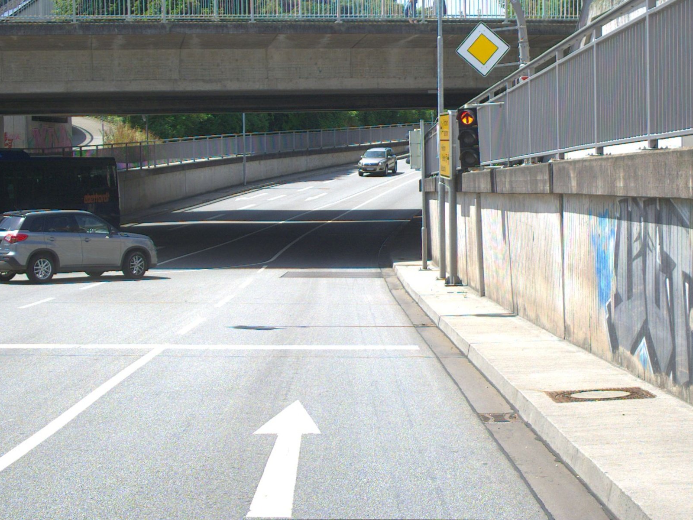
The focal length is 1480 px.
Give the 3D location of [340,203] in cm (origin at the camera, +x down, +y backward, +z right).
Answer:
(-278, -7376, -29)

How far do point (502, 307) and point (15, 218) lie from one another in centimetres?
1371

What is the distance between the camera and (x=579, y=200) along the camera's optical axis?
622 inches

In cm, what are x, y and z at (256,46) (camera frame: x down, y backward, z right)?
(-613, -4278, -261)

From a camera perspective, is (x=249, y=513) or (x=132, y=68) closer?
(x=249, y=513)

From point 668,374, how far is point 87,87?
32.8 meters

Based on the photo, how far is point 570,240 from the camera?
646 inches

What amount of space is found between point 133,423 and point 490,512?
404 cm

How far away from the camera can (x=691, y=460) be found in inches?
331

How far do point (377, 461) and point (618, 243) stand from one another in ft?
16.9

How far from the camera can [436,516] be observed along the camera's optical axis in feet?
25.4

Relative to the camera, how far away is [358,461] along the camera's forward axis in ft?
31.1

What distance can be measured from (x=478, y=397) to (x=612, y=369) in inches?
56.8

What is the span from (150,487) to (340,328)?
12.2 meters

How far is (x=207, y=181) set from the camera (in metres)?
78.6

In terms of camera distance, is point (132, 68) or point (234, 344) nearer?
point (234, 344)

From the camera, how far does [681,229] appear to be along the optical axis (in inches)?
434

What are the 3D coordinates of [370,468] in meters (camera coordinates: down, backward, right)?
(1.27, -9.12, 0.15)

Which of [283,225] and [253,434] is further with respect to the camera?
[283,225]

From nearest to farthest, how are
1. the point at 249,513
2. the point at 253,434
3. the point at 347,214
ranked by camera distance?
the point at 249,513, the point at 253,434, the point at 347,214

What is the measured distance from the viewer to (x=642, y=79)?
12.7 meters

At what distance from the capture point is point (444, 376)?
14447mm

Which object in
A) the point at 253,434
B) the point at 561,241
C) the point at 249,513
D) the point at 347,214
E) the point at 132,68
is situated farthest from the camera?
the point at 347,214
